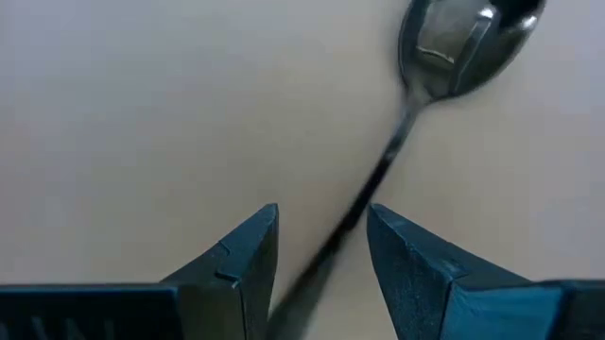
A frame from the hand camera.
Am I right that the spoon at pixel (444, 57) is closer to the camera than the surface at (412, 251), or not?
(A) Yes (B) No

B

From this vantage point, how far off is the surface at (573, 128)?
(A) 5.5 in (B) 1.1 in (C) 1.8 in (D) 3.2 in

A

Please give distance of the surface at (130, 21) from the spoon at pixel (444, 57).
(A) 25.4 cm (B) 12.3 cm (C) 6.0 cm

B

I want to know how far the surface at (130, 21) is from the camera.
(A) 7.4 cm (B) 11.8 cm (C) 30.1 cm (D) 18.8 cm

B

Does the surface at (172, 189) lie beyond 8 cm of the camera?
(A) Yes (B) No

A

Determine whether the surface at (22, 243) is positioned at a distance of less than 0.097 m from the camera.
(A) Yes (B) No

B

